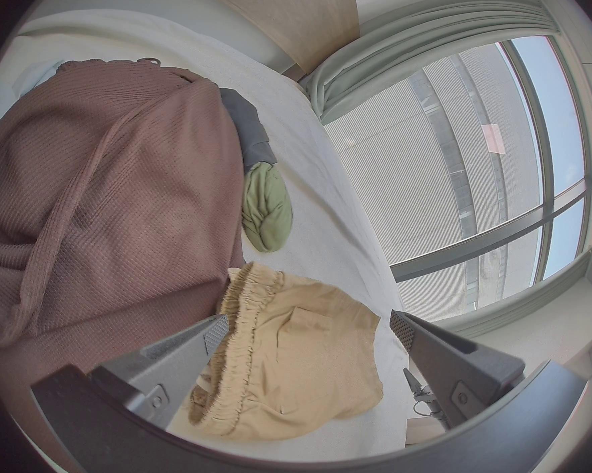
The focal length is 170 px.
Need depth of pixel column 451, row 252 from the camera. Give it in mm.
1078 mm.
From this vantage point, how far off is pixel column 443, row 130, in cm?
76.8 cm.
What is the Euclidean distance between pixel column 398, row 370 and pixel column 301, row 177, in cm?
97.6 cm.
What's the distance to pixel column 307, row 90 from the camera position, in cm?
79.5 cm.
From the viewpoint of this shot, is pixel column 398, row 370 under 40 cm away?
No.
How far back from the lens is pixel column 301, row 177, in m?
0.402 m.
